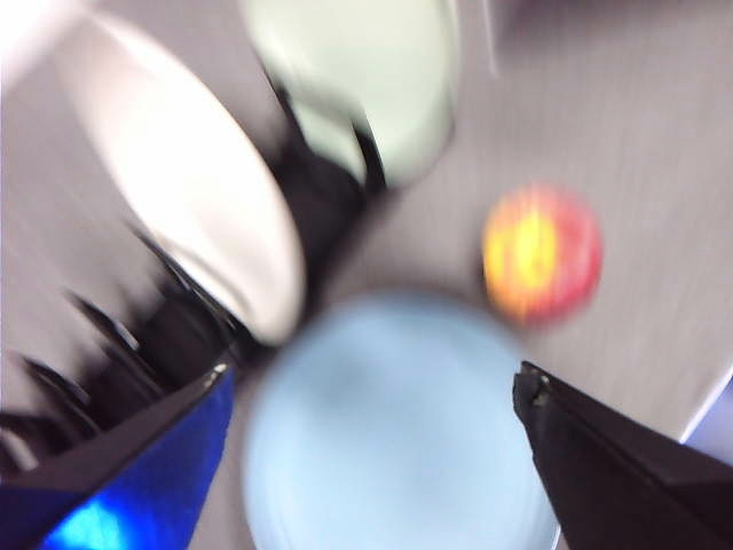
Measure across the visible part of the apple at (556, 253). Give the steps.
Real size ≈ 6.3 cm
Endpoints: (482, 258), (602, 250)
Apparent size = √((602 - 482)² + (258 - 250)²) = 120 px
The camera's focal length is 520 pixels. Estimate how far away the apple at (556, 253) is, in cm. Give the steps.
Distance = focal length · real size / apparent size = 520 · 6.3 / 120 = 27.3 cm
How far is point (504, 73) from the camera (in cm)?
42.0
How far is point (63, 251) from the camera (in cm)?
50.9
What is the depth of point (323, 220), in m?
0.383
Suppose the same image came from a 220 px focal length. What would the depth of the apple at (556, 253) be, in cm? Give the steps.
Distance = focal length · real size / apparent size = 220 · 6.3 / 120 = 11.6 cm
